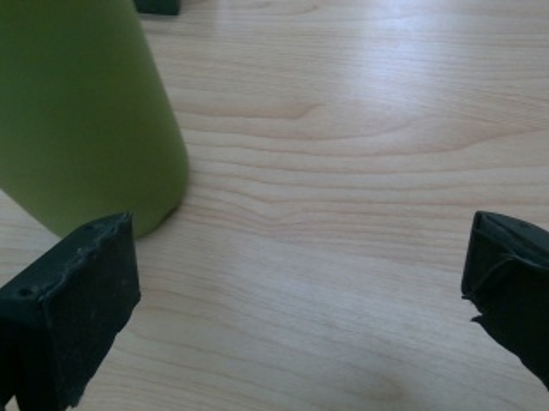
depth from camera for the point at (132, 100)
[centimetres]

11.8 cm

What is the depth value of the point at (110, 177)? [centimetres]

12.6 cm

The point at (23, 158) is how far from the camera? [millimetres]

109 mm

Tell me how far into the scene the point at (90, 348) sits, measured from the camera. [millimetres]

71 mm

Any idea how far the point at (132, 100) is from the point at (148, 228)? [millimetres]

59 mm

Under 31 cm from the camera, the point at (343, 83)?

Yes

